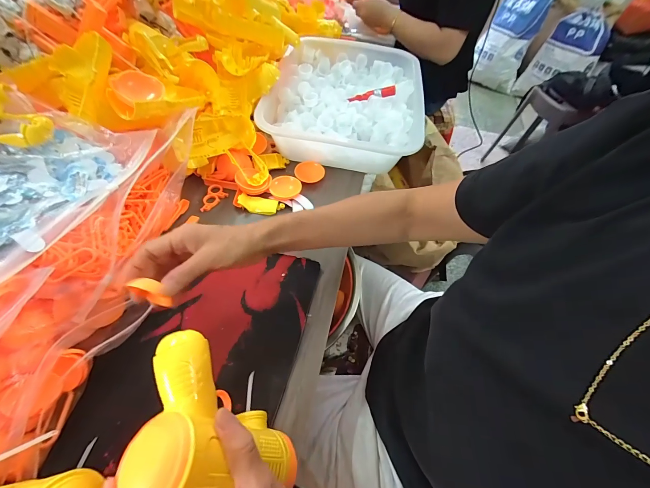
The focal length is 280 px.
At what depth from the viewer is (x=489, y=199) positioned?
27.8cm

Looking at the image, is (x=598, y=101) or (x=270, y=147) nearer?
(x=270, y=147)

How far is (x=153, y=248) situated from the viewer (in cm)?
28.5

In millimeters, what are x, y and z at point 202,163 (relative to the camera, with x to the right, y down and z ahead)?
(-201, -132, 464)

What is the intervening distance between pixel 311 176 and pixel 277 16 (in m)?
0.37

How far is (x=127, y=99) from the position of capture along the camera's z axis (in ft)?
1.27

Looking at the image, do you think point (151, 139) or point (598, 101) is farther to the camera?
point (598, 101)

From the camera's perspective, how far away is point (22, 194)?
1.078 feet

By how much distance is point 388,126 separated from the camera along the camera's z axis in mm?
546

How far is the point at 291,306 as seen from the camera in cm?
43.4

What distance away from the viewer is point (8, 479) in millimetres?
259

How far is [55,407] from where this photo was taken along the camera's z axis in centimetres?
30.1

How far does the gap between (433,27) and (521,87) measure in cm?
169.6

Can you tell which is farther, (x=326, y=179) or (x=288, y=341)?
(x=326, y=179)

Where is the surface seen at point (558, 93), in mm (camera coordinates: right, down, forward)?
(1036, -666, 1257)

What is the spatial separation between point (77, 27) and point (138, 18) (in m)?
0.12

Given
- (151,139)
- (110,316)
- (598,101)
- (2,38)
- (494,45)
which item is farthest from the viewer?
(494,45)

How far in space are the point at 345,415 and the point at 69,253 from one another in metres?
0.42

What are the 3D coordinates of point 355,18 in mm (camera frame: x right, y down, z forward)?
(95, -711, 892)

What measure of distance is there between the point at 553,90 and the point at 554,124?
17.8 cm

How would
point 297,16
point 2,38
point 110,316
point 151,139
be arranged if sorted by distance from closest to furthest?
point 110,316, point 151,139, point 2,38, point 297,16

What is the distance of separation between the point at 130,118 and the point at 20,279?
24.0 centimetres

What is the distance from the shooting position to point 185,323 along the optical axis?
370 mm
